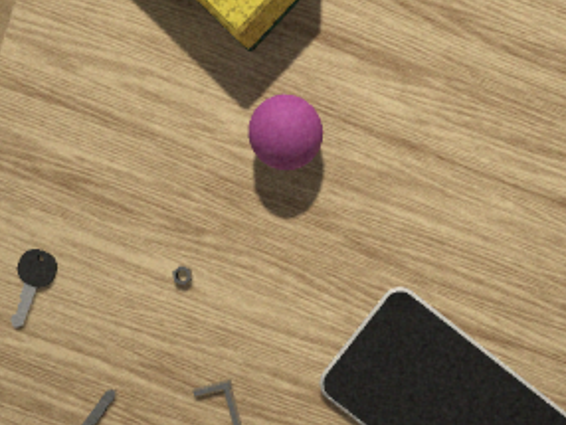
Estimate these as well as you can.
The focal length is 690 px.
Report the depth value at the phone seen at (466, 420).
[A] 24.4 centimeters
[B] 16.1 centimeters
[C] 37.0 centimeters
C
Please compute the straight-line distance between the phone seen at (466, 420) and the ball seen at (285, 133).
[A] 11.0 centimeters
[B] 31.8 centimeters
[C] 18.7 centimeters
C
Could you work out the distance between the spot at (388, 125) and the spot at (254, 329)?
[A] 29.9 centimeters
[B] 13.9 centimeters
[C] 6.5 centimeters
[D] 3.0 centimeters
B
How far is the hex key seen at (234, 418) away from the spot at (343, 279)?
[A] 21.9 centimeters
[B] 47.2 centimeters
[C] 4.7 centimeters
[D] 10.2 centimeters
D
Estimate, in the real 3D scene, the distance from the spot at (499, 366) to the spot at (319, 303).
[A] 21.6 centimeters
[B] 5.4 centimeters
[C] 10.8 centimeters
C
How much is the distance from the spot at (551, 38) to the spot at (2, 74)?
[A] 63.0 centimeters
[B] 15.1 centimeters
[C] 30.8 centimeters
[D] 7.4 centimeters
C
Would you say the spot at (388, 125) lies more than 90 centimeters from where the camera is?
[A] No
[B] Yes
A
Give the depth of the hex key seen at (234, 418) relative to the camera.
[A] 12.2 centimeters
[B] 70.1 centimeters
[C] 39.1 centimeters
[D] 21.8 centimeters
C
